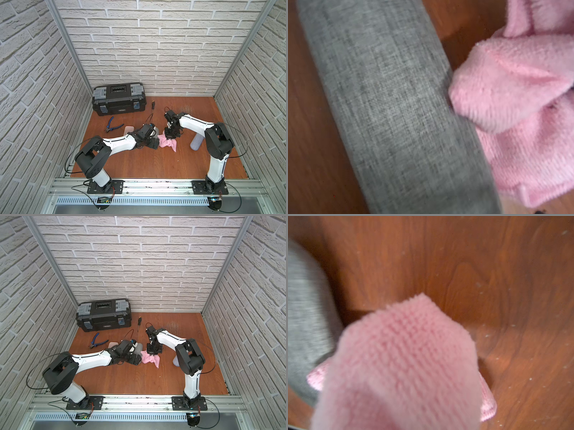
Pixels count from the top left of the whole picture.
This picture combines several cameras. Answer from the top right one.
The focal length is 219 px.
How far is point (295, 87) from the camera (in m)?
0.117
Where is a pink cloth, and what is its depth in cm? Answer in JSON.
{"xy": [547, 107], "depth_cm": 10.5}
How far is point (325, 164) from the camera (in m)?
0.117
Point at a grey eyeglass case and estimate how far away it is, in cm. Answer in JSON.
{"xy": [394, 101], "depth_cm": 9.4}
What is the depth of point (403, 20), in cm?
10.2
